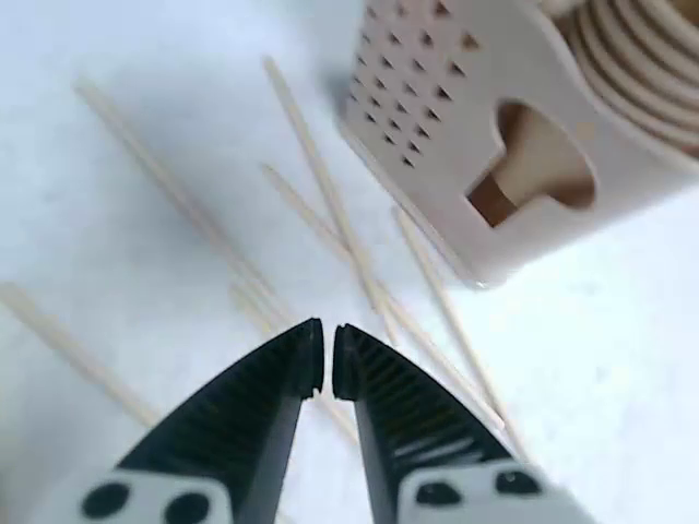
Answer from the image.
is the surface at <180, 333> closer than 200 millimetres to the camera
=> No
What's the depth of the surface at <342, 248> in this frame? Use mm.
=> Around 286 millimetres
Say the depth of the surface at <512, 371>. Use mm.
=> Around 279 millimetres
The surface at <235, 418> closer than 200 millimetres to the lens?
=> Yes
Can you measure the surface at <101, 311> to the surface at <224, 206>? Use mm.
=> Around 85 millimetres
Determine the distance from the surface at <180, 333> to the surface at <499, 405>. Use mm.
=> Around 178 millimetres
